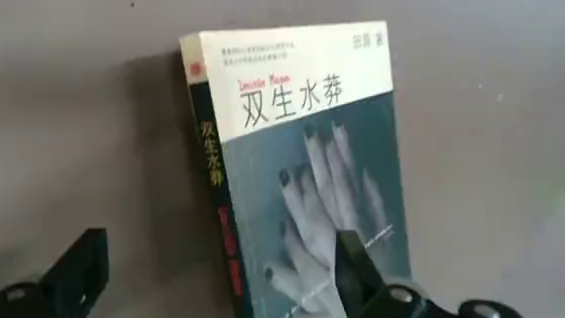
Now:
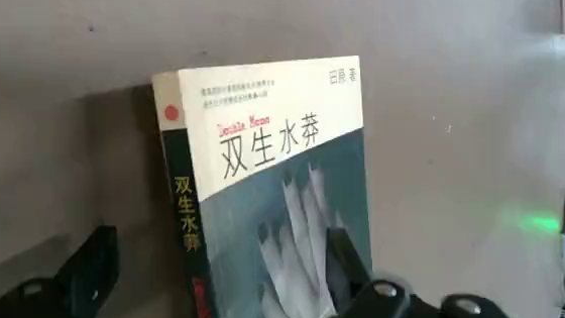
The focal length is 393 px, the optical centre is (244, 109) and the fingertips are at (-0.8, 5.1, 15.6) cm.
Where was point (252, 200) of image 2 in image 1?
[273, 148]
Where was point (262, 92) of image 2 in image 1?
[282, 53]
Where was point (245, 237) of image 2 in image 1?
[267, 179]
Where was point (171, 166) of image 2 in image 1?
[197, 115]
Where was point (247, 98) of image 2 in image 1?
[267, 58]
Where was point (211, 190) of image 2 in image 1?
[232, 134]
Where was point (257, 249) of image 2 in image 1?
[279, 191]
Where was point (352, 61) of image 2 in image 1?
[379, 26]
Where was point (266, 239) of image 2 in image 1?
[288, 183]
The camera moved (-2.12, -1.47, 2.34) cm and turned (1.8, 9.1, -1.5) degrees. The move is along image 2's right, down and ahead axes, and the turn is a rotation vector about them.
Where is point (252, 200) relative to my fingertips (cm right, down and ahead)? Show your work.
In image 1: (273, 148)
Lens distortion: small
Without the rotation = (273, 148) rotated by (-1.8, -9.1, 1.5) degrees = (209, 161)
Disparity in x = 209 − 252 = -43 px
Pixels from centre = 209 − 244 = -35 px
Depth = (focal length × move right − pixels from centre × move ahead) / disparity = (393 × (-2.12) − (-35) × 2.34) / (-43) = (-833.16 − (-81.9)) / (-43) = -751.26 / (-43) = 17.5 cm
Right of the camera = (x − centre x) × depth / focal length = (252 − 244) × 17.5 / 393 = 0.4 cm
Down from the camera = (y − centre y) × depth / focal length = (200 − 109) × 17.5 / 393 = 4.1 cm
Offset = (right, down, depth) − fingertips = (0.4, 4.1, 17.5) − (-0.8, 5.1, 15.6) = (1.2, -1.0, 1.9) cm
Between the fingers? no
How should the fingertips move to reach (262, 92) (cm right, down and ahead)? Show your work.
In image 1: (282, 53)
Lens distortion: small
Without the rotation = (282, 53) rotated by (-1.8, -9.1, 1.5) degrees = (221, 66)
Disparity in x = 221 − 262 = -41 px
Pixels from centre = 221 − 244 = -23 px
Depth = (focal length × move right − pixels from centre × move ahead) / disparity = (393 × (-2.12) − (-23) × 2.34) / (-41) = (-833.16 − (-53.82)) / (-41) = -779.34 / (-41) = 19.0 cm
Right of the camera = (x − centre x) × depth / focal length = (262 − 244) × 19.0 / 393 = 0.9 cm
Down from the camera = (y − centre y) × depth / focal length = (92 − 109) × 19.0 / 393 = -0.8 cm
Offset = (right, down, depth) − fingertips = (0.9, -0.8, 19.0) − (-0.8, 5.1, 15.6) = (1.7, -5.9, 3.4) cm
Between the fingers? no
